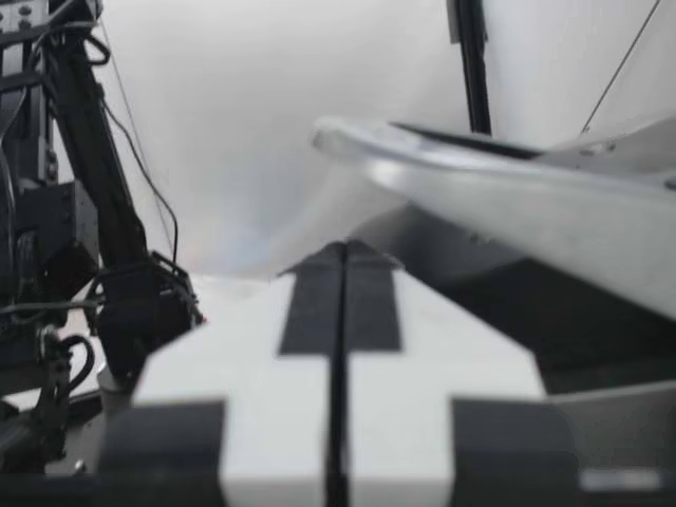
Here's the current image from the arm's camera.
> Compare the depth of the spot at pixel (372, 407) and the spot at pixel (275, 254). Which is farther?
spot at pixel (275, 254)
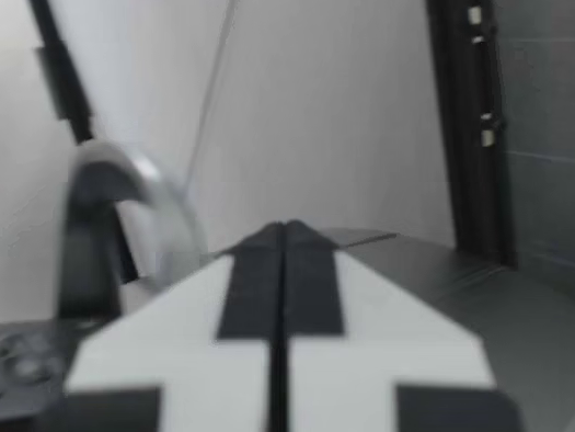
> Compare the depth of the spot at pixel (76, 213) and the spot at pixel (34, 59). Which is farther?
spot at pixel (34, 59)
